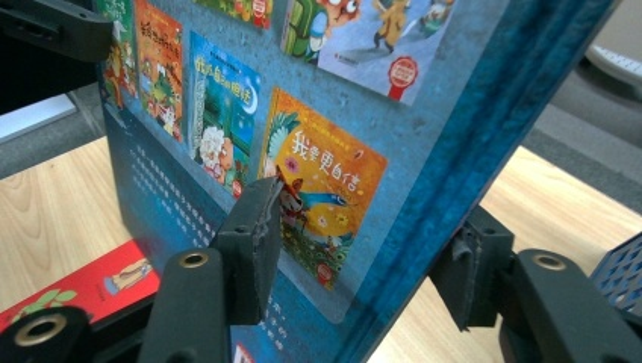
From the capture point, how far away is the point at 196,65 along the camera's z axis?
13.0 cm

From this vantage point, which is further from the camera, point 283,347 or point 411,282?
point 283,347

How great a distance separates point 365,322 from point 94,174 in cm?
36.9

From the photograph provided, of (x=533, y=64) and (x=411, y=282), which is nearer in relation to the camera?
(x=533, y=64)

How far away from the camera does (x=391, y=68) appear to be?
64mm

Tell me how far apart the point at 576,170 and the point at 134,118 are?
142.1 cm

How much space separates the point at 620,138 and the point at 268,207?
1701mm

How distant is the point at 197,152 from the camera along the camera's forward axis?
14.9 centimetres

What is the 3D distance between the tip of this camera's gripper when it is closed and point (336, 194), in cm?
3.1

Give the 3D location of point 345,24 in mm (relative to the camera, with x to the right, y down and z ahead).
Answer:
(5, -32, 68)

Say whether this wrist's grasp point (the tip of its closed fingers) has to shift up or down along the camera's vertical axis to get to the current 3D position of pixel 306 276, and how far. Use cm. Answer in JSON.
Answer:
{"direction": "down", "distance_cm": 2.2}

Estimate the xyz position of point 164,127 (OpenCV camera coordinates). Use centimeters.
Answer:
(-7.9, -2.7, 16.6)

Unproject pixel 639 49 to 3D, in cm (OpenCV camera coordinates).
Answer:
(99.9, -41.3, 102.5)

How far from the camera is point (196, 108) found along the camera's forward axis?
13.9cm

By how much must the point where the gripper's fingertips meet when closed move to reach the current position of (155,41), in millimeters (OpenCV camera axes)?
(-83, -70, 35)

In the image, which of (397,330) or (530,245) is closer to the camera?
(397,330)

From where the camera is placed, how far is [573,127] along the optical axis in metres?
1.32

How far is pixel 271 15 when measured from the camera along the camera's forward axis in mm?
80

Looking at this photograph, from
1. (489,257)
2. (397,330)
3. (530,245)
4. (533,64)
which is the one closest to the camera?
(533,64)

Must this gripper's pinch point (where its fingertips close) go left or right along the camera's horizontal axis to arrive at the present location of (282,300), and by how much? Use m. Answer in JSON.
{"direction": "left", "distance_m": 0.022}

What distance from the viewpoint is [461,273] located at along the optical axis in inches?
2.90

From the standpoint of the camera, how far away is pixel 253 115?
95mm

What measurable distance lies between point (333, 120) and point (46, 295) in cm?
30.5

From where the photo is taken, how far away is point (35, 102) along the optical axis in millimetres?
1178

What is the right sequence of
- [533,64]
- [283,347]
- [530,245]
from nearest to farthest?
[533,64] → [283,347] → [530,245]

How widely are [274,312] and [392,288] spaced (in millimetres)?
66
